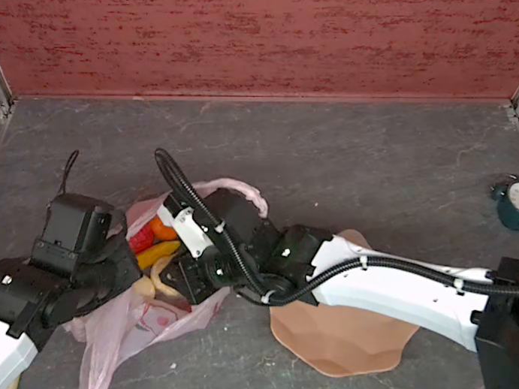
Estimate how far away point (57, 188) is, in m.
1.087
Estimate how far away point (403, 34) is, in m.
1.126
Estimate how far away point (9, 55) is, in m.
1.179
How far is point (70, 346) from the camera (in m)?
0.884
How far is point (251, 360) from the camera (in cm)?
86.9
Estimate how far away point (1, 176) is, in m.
1.111
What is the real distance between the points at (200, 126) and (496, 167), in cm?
63.3
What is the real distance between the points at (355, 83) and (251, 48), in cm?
26.3
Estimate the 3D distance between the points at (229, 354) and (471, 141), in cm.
69.1
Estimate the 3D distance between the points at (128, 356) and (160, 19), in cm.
65.7
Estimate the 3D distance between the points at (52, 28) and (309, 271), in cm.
81.1
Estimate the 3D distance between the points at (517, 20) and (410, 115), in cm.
28.4
